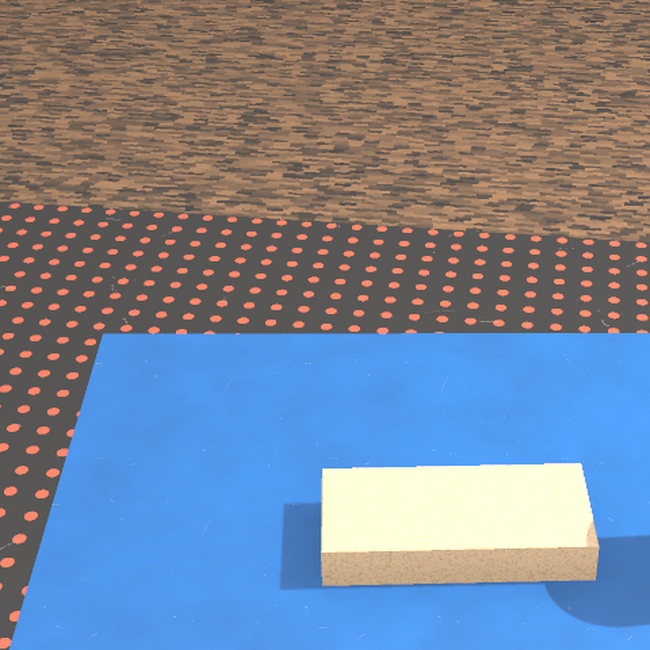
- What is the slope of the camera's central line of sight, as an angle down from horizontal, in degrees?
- About 34°.
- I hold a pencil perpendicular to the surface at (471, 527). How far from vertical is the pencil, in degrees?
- About 0°.
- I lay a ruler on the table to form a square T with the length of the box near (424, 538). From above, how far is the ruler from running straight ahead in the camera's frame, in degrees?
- About 0°.
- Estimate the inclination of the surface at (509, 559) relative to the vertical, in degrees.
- About 0°.
